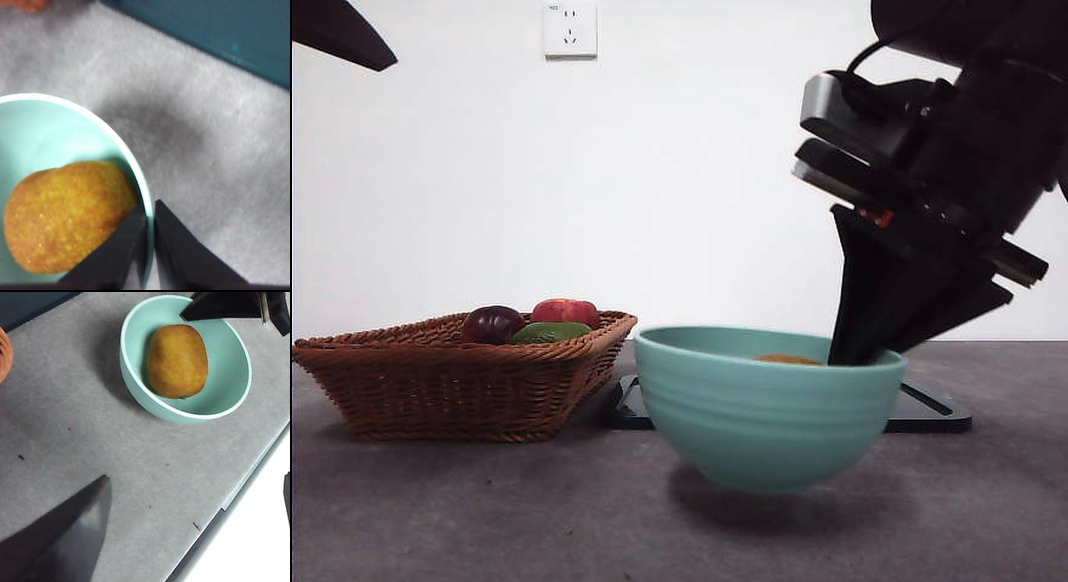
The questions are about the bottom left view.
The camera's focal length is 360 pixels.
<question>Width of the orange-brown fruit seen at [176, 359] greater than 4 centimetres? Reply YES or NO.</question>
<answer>YES</answer>
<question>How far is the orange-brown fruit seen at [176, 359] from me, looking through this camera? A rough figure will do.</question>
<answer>Roughly 32 centimetres.</answer>
